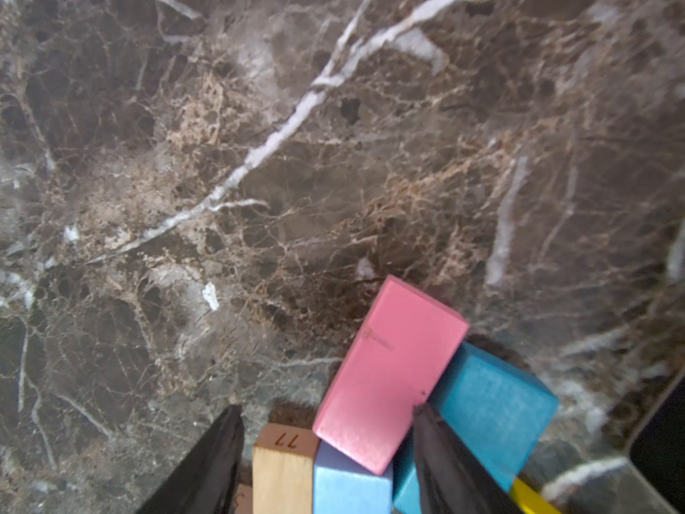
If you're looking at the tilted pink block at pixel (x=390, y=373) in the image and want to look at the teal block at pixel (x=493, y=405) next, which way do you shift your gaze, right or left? Right.
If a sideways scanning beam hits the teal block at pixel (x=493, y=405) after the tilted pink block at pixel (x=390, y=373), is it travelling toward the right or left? Right.
